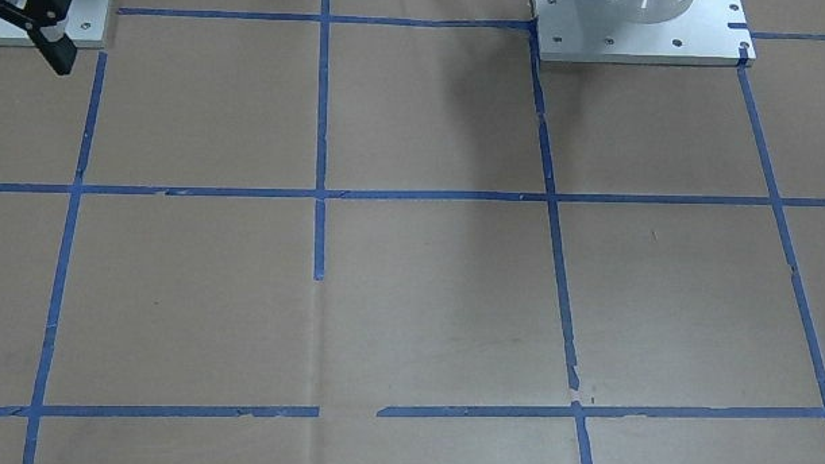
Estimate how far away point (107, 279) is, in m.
0.909
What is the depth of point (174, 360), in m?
0.873
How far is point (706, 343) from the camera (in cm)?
90.5
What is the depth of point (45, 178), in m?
0.962
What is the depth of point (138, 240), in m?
0.936
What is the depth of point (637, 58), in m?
1.082
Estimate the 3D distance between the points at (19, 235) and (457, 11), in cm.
54.6
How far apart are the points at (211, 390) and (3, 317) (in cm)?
21.3
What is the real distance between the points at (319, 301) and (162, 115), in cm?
28.5
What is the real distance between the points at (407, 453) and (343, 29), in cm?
51.5
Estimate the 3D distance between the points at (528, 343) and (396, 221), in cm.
18.2
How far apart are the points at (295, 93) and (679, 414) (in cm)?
52.4
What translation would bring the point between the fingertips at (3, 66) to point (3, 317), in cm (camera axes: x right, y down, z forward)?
-12.7, 17.0, 30.8
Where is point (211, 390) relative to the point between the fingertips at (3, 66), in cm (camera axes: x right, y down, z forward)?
7.4, 23.5, 28.2
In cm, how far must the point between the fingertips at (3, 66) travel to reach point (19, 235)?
38.8
